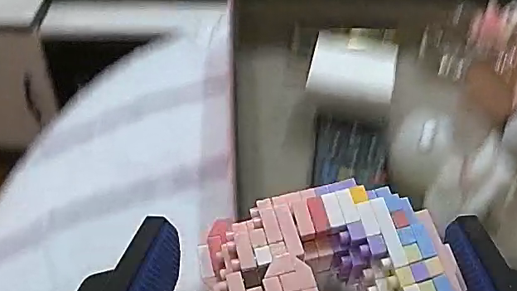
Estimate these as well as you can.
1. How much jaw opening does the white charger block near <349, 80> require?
0.050 m
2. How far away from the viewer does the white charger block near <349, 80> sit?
Close to 0.291 m.
